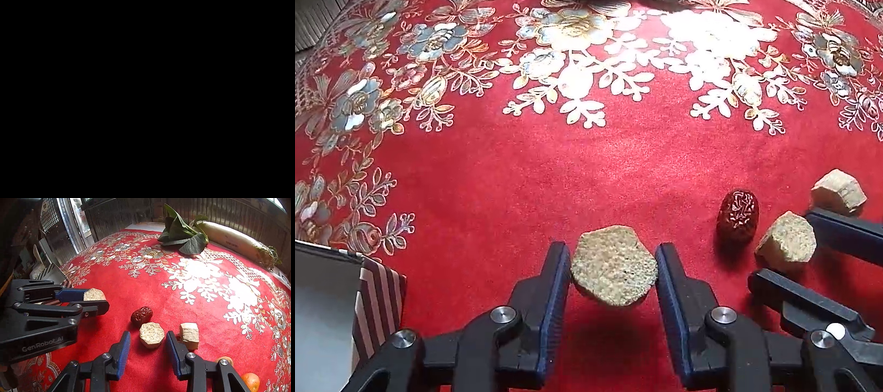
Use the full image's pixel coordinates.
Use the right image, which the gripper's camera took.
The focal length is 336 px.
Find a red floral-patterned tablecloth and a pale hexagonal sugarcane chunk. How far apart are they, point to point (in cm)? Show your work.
Red floral-patterned tablecloth: pixel (518, 167), depth ≈ 16.9 cm
Pale hexagonal sugarcane chunk: pixel (615, 273), depth ≈ 10.9 cm
Gap in the image plane ≈ 6.2 cm
Depth gap = 16.9 − 10.9 = 6.0 cm
Total distance = √(gap in the image plane² + depth gap²) = √(6.2² + 6.0²) = 8.6 cm
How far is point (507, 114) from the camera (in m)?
0.186
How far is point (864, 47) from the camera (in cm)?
23.0
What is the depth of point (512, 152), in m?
0.174
